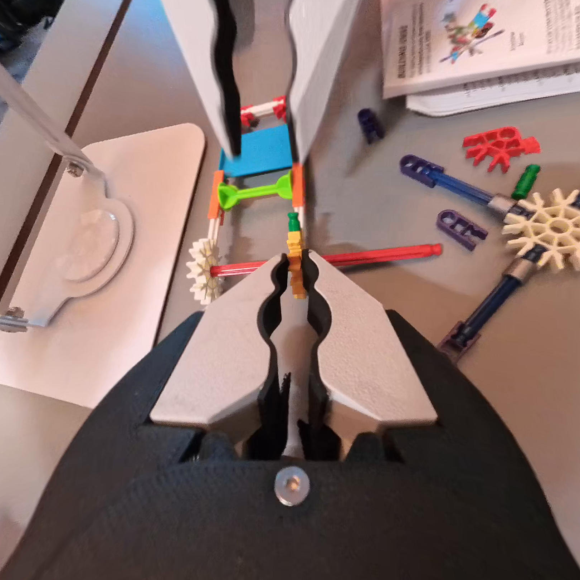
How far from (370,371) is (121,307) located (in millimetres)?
194

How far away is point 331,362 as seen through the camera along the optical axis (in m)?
0.077

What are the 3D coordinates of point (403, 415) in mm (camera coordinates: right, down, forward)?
(25, 28, 64)

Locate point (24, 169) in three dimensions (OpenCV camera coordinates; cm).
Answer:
(-29.9, -13.7, 32.8)

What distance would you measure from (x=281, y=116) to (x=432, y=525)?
0.229 m

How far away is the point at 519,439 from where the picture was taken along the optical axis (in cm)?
11.3

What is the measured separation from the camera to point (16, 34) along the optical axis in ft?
9.922

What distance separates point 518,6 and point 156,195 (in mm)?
251

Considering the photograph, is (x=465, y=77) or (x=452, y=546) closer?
(x=452, y=546)

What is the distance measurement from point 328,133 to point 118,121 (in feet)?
0.753

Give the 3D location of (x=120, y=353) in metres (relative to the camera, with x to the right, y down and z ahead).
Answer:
(-0.113, 0.042, 0.196)

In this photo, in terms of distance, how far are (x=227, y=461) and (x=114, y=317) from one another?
18.9 cm

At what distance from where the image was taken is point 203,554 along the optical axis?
0.140 feet

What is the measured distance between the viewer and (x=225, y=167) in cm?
19.9

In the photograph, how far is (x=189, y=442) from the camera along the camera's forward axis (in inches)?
2.37

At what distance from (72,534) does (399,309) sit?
0.440 feet

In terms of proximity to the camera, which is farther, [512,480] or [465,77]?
[465,77]

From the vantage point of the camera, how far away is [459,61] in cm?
14.9

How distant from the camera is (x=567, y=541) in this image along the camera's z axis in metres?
0.101

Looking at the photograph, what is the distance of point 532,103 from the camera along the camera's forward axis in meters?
0.148
